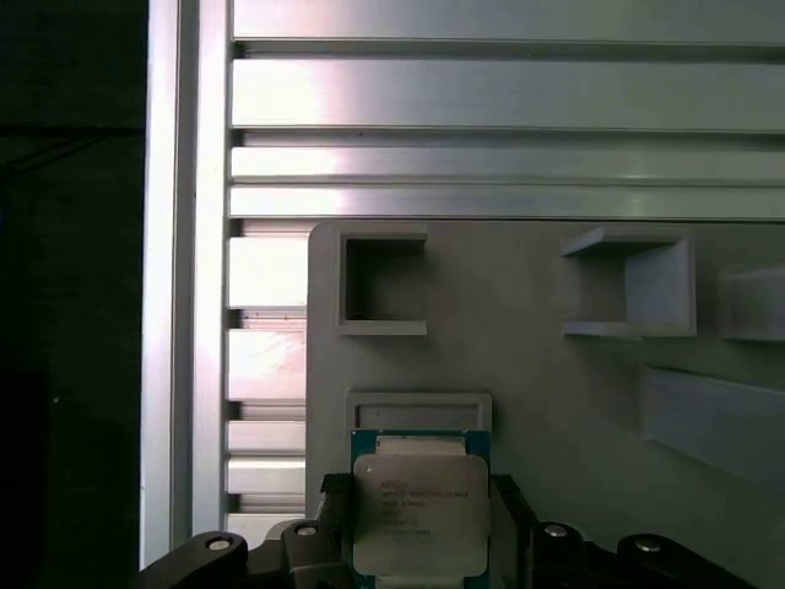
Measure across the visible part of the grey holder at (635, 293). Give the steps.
True size ≈ 3.7 cm
Edges: (629, 230), (629, 336)
Size in the image = 336 − 230 = 106 px
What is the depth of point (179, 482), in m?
0.211
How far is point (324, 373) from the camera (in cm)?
20.4
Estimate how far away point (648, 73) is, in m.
0.216
